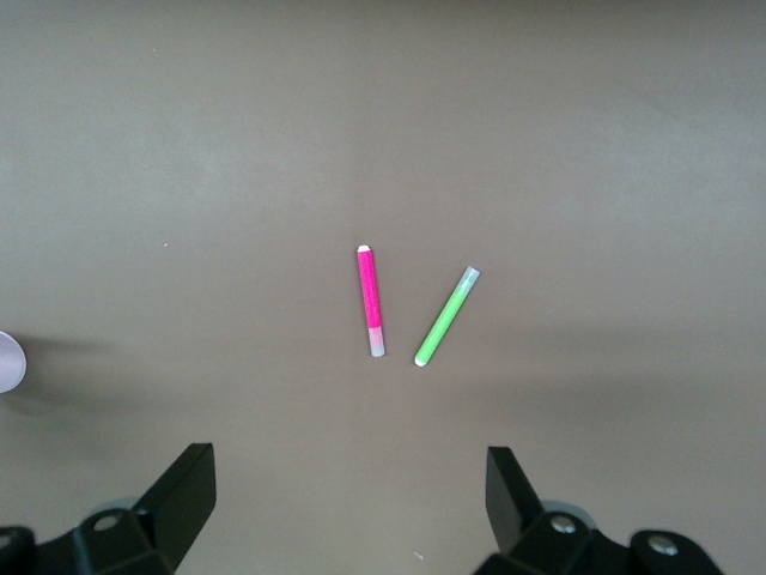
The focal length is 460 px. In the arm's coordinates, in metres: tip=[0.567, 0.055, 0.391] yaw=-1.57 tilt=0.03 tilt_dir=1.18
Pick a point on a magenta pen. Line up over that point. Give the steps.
Magenta pen: pixel (371, 302)
Going straight down, the gripper lands at: (384, 305)
Error right in the image: about -0.014 m
Error up in the image: about 0.005 m
Image right, in the arm's axes = (cos(yaw), sin(yaw)) = (cos(-1.57), sin(-1.57)) = (0.001, -1.000)
Image up, in the arm's axes = (-sin(yaw), cos(yaw)) = (1.000, 0.001)
Move = error right * image right + error up * image up = -0.014 * (0.001, -1.000) + 0.005 * (1.000, 0.001) = (0.005, 0.014) m
Target = tip + move = (0.567, 0.055) + (0.005, 0.014) = (0.572, 0.069) m
Distance to move = sqrt(0.005^2 + 0.014^2) = 0.015 m
Lined up to begin with (within 0.02 m)? 0.015 < 0.02, so yes
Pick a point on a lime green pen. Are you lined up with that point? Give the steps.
Lime green pen: pixel (448, 315)
Going straight down, the gripper lands at: (384, 305)
Error right in the image: about 0.076 m
Error up in the image: about -0.013 m
Image right, in the arm's axes = (cos(yaw), sin(yaw)) = (cos(-1.57), sin(-1.57)) = (0.001, -1.000)
Image up, in the arm's axes = (-sin(yaw), cos(yaw)) = (1.000, 0.001)
Move = error right * image right + error up * image up = 0.076 * (0.001, -1.000) + (-0.013) * (1.000, 0.001) = (-0.013, -0.076) m
Target = tip + move = (0.567, 0.055) + (-0.013, -0.076) = (0.554, -0.021) m
Distance to move = sqrt((-0.013)^2 + (-0.076)^2) = 0.077 m
Lined up (within 0.02 m)? 0.077 >= 0.02, so no
